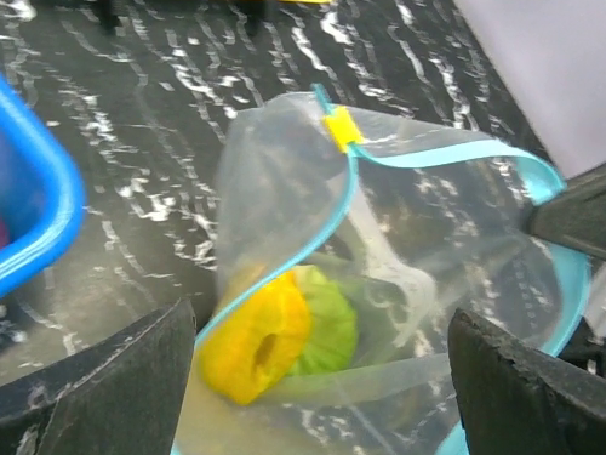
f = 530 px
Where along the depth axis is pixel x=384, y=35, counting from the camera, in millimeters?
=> approximately 630 millimeters
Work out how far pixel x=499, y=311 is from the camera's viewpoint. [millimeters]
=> approximately 218 millimeters
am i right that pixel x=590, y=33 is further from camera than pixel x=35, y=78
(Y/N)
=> Y
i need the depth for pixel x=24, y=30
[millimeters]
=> approximately 424 millimeters
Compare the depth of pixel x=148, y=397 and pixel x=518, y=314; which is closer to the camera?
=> pixel x=148, y=397
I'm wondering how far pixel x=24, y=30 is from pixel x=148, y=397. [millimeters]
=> approximately 408 millimeters
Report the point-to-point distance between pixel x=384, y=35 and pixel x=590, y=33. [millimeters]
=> approximately 273 millimeters
